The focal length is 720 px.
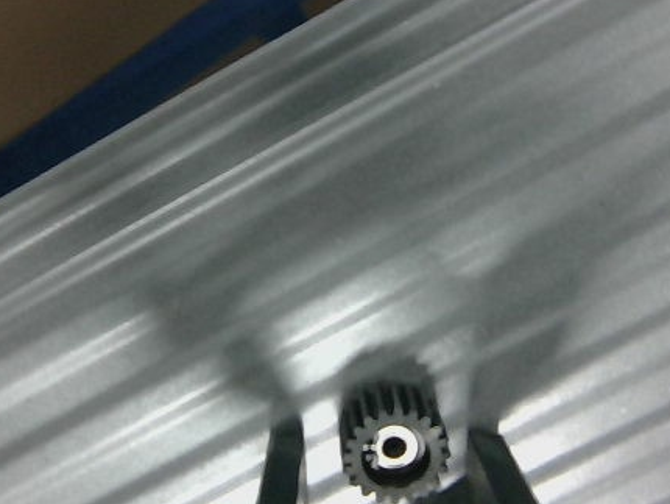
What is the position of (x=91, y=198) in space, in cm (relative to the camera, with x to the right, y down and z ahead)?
(-4.8, -1.0, 14.2)

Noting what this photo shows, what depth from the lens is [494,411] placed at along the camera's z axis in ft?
0.510

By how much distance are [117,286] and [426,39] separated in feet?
0.256

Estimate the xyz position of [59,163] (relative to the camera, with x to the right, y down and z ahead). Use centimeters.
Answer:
(-5.3, -1.7, 14.0)

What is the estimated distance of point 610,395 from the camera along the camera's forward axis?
0.155m

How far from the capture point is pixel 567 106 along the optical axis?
0.140m

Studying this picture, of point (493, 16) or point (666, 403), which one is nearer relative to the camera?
point (493, 16)

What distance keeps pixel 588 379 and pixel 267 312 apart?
6.9 centimetres

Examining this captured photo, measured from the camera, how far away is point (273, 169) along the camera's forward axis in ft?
0.464

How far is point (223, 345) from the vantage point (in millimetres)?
150

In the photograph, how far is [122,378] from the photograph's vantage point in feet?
0.498

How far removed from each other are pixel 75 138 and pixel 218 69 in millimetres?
31

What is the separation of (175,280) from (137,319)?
1.1 cm

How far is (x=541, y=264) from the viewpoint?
14.8 cm

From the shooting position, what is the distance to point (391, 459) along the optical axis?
151mm

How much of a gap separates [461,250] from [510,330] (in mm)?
20

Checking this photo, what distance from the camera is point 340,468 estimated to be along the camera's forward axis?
0.158 metres

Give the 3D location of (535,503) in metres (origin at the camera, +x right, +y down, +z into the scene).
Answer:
(0.035, 0.044, 0.129)

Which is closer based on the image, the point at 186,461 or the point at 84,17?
the point at 84,17

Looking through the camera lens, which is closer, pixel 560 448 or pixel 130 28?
pixel 130 28

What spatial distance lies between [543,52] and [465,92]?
0.017m
